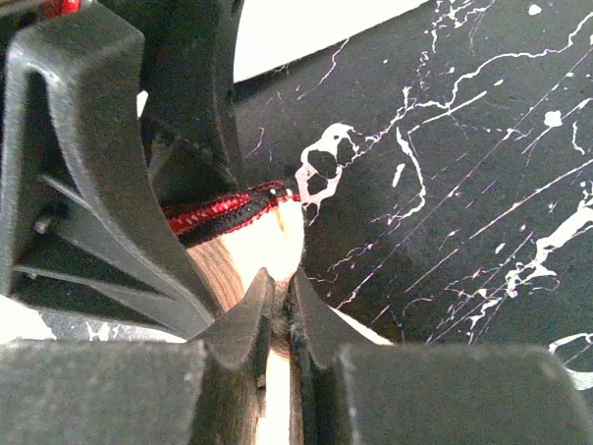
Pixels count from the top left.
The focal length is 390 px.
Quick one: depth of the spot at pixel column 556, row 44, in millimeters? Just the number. 161
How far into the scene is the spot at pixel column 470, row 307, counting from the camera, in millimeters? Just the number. 160
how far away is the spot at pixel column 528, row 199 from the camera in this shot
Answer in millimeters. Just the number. 158
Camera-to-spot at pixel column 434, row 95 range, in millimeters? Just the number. 173
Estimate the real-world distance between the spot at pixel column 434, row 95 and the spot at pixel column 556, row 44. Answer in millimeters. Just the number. 51
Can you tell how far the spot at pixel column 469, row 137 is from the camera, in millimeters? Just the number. 167
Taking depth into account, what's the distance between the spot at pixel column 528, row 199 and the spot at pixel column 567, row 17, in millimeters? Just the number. 78
